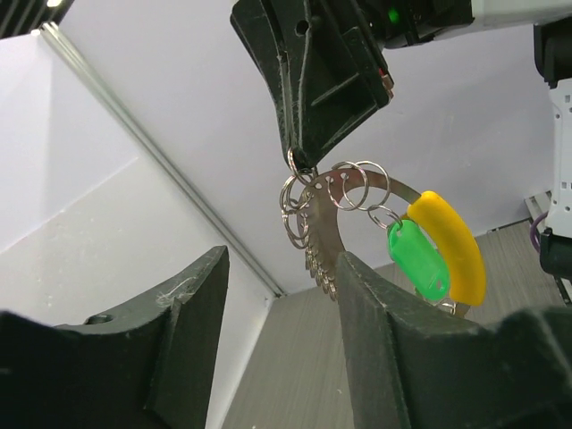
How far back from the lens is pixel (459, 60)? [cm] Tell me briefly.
Pixel (459, 60) is at a depth of 64.2 cm.
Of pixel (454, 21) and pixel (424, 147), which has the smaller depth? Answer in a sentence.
Looking at pixel (454, 21) and pixel (424, 147), what sits nearer the lens is pixel (454, 21).
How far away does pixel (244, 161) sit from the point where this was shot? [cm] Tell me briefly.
The z-distance from the camera to pixel (244, 161) is 90.2 cm.
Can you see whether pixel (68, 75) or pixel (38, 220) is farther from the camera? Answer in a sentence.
From the camera's viewpoint, the farther of pixel (68, 75) and pixel (38, 220) is pixel (68, 75).
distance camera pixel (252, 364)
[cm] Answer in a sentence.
From the look of it, pixel (252, 364) is 89.8 cm from the camera.
